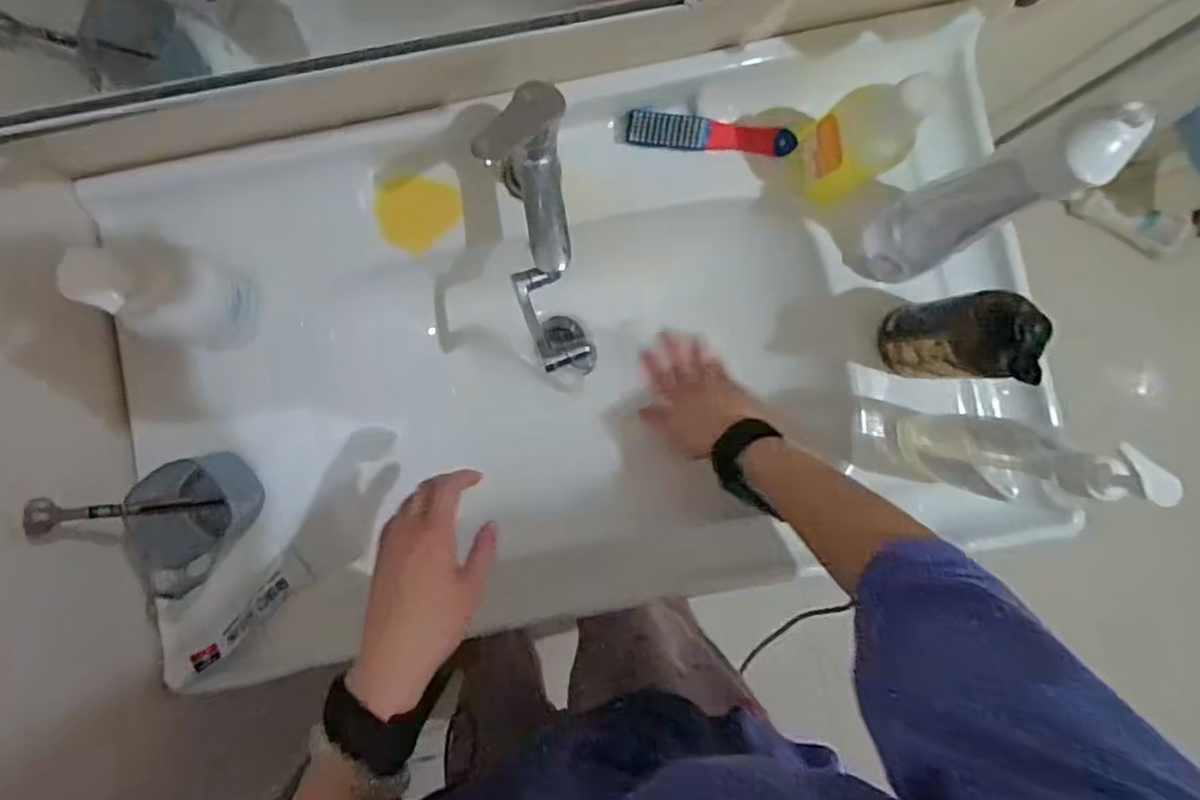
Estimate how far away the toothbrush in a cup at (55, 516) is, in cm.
50.7
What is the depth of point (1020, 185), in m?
0.459
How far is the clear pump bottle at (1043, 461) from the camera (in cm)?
47.5
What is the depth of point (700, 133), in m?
0.588
